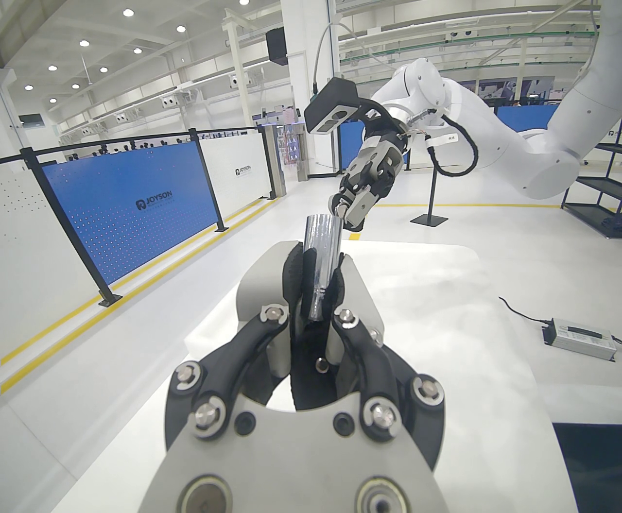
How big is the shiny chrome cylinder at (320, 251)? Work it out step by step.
Physical size ≈ 5.2 cm
Edges: (313, 320), (325, 214)
Size in the image = √((325 − 313)² + (320 − 214)²) = 107 px
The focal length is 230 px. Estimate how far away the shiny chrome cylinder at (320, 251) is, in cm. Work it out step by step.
Depth = focal length × physical size ÷ size in the image = 230 × 5.2 ÷ 107 = 11.2 cm
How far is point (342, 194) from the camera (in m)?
0.306
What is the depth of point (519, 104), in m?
3.650
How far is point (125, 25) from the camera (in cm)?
386.7
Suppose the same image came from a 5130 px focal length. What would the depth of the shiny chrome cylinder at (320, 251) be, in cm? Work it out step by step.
Depth = focal length × physical size ÷ size in the image = 5130 × 5.2 ÷ 107 = 249.3 cm
